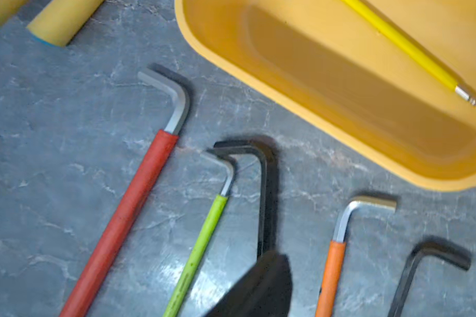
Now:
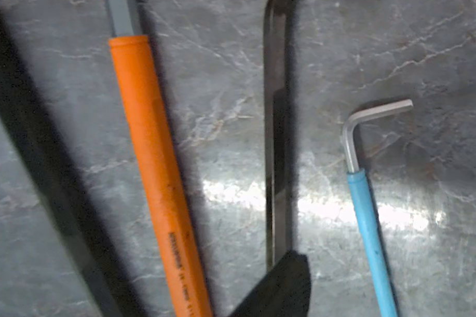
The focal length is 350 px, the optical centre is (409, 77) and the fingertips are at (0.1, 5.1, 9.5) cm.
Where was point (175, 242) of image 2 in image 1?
out of view
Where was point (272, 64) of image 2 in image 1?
[402, 281]
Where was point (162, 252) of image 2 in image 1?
out of view
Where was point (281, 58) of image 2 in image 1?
[406, 280]
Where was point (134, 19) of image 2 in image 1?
[344, 232]
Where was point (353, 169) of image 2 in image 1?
out of view
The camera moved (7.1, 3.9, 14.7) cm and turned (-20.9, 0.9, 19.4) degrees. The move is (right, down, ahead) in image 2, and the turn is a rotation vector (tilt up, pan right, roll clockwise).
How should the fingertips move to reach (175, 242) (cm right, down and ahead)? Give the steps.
In image 1: out of view, so can't triangulate
Depth by eye ≈ 13.2 cm
Right of the camera ≈ -8.9 cm
Down from the camera ≈ 5.8 cm
From the fingertips = (right, down, depth) − fingertips = (-8.9, 5.8, 13.2) − (0.1, 5.1, 9.5) = (-9.0, 0.7, 3.7) cm
Between the fingers? no
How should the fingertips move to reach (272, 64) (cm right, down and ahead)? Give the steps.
In image 1: (402, 281)
Lens distortion: small
Without the rotation = (402, 281) rotated by (20.9, -0.9, -19.4) degrees = (438, 130)
Shift in x = 438 − 272 = 166 px
Pixels from centre = 438 − 409 = 29 px
Depth = (focal length × move right − pixels from centre × move ahead) / shift = (350 × 7.1 − 29 × 14.7) / 166 = (2485 − 426.3) / 166 = 2058.7 / 166 = 12.4 cm
Right of the camera = (x − centre x) × depth / focal length = (272 − 409) × 12.4 / 350 = -4.9 cm
Down from the camera = (y − centre y) × depth / focal length = (64 − 77) × 12.4 / 350 = -0.5 cm
From the fingertips = (right, down, depth) − fingertips = (-4.9, -0.5, 12.4) − (0.1, 5.1, 9.5) = (-5.0, -5.6, 2.9) cm
Between the fingers? no
